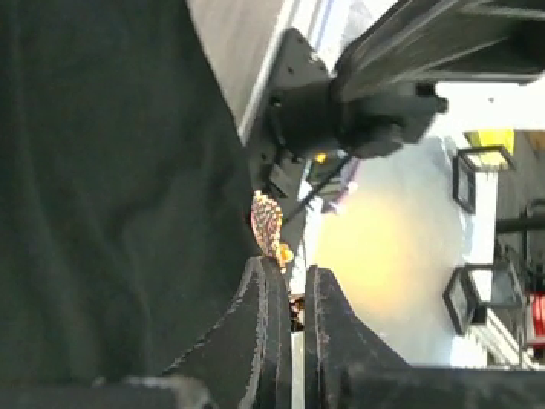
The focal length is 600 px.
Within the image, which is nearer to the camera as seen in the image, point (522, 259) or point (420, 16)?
point (420, 16)

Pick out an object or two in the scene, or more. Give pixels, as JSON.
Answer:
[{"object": "brooch", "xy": [265, 222]}]

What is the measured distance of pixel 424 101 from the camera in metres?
0.438

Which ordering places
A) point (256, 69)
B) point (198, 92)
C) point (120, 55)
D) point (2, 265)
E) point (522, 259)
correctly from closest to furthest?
point (2, 265)
point (120, 55)
point (198, 92)
point (256, 69)
point (522, 259)

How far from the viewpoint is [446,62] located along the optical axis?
16.9 cm

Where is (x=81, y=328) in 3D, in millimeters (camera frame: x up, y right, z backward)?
(-71, -109, -352)

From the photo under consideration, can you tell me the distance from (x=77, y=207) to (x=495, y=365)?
29.23 inches

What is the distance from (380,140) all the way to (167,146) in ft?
0.511

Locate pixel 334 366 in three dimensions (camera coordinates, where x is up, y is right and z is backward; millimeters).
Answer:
(-21, 8, -79)

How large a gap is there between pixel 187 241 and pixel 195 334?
65 mm

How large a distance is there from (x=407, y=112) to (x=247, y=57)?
159 millimetres

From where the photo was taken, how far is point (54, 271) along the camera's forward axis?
34.2 centimetres

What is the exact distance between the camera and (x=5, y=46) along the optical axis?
0.332 meters

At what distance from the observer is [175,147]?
0.432 m

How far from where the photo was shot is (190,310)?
42.5 cm

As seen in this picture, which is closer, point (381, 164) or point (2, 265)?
point (2, 265)

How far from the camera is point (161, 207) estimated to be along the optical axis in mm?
414

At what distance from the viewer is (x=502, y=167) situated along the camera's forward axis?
2.918 feet
